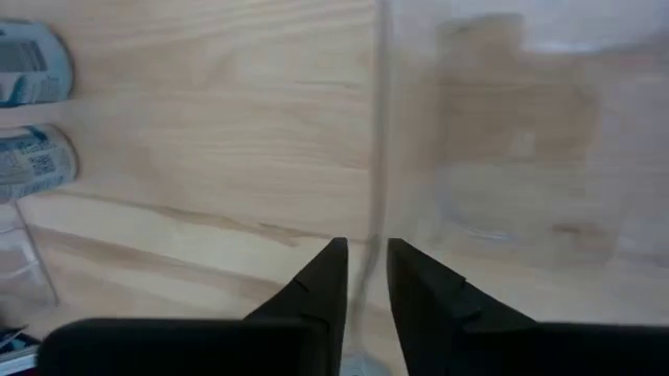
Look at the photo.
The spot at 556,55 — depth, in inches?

about 5.5 in

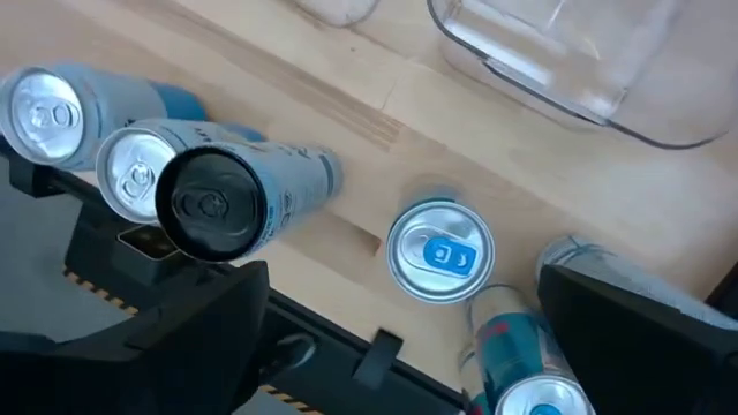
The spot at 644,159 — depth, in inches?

about 11.2 in

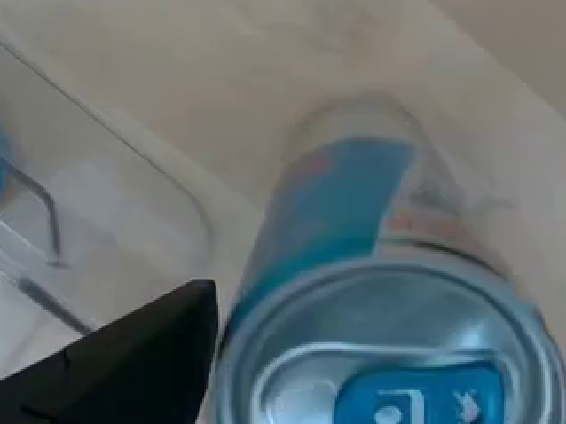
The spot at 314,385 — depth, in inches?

about 3.2 in

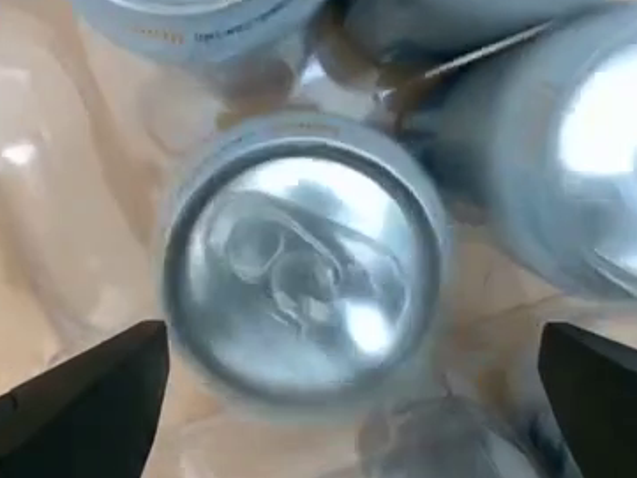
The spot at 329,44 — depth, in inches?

about 8.4 in

